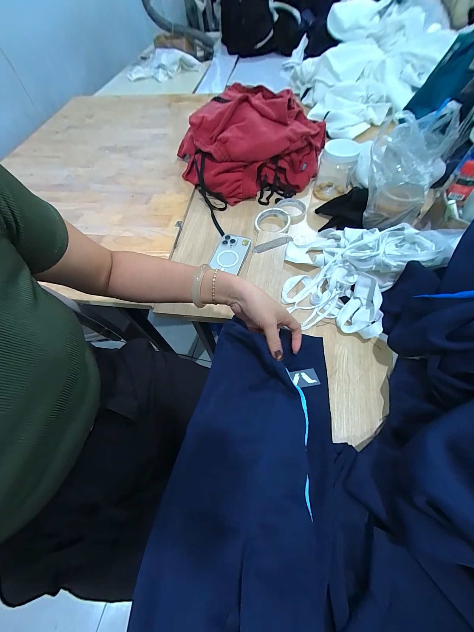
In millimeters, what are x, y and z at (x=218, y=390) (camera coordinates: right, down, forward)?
(-31, 124, 376)

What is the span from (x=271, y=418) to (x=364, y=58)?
4.212ft

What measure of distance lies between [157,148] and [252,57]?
100.8cm

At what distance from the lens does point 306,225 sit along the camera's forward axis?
63.3cm

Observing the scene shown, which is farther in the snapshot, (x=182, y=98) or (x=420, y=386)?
(x=182, y=98)

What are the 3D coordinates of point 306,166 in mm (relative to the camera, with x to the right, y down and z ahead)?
(205, -443, 675)

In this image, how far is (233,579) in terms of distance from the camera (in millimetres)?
217

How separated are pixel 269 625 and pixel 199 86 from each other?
194.0 cm

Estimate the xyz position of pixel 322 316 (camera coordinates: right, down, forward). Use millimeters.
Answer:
(165, 1, 440)

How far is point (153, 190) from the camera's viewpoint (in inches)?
29.33

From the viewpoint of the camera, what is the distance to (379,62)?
33.07 inches

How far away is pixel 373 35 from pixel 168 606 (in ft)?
5.859

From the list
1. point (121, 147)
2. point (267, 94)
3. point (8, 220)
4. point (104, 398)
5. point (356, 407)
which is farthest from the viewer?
point (121, 147)

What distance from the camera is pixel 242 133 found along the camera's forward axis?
0.619 m

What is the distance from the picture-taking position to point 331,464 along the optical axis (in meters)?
0.306

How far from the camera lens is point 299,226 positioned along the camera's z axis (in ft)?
2.097

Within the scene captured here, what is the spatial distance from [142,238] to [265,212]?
0.348m

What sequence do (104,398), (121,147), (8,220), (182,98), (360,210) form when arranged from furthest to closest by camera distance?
1. (182,98)
2. (121,147)
3. (360,210)
4. (104,398)
5. (8,220)

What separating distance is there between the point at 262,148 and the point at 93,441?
0.752m

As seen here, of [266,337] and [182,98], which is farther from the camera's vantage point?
[182,98]

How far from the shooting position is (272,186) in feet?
2.307

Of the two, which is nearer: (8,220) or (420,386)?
(8,220)

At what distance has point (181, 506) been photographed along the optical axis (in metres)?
0.284
